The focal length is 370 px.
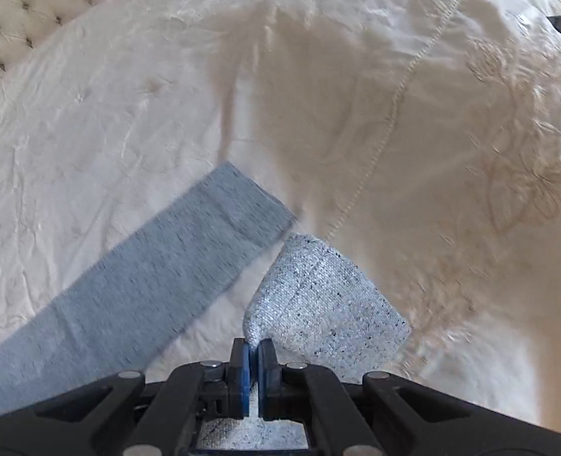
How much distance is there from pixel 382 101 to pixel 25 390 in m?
0.517

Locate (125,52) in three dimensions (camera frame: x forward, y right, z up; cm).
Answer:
(86.1, -39.7, 47.3)

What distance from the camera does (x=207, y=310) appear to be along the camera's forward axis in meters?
0.385

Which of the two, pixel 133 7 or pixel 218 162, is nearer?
pixel 218 162

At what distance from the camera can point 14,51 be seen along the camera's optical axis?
1211 millimetres

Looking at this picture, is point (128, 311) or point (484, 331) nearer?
point (484, 331)

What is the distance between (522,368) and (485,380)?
1.35 inches

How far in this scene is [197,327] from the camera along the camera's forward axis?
0.377 metres

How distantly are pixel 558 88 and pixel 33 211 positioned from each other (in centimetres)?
74.2

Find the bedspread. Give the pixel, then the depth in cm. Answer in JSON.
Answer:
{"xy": [345, 76], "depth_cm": 40.4}

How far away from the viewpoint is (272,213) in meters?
0.419

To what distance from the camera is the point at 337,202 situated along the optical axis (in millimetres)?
392

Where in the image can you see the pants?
(324, 303)

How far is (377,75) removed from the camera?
14.43 inches

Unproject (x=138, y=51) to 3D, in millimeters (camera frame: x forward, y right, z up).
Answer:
(811, -337, 442)

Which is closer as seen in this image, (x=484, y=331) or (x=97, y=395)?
(x=97, y=395)

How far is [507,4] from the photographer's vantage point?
291 mm

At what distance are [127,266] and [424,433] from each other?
17.46 inches

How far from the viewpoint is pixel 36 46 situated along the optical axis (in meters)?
1.259
